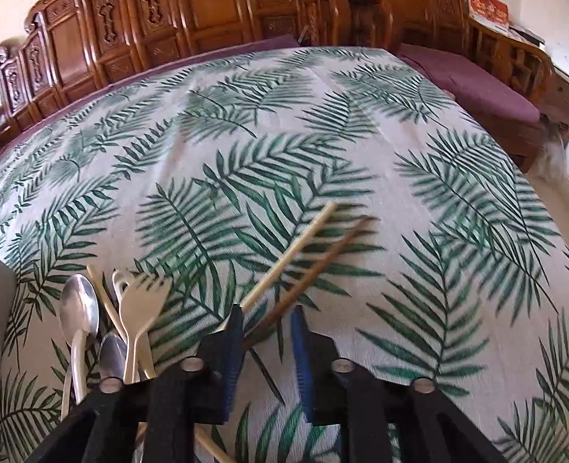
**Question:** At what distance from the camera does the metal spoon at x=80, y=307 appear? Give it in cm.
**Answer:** 12.8

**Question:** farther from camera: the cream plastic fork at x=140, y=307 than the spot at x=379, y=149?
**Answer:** No.

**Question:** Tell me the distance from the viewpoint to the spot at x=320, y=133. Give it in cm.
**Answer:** 23.0

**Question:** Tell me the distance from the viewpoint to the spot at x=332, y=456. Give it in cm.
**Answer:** 8.9

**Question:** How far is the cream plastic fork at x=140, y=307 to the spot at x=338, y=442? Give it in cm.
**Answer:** 12.7

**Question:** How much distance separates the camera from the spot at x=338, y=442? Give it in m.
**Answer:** 0.093

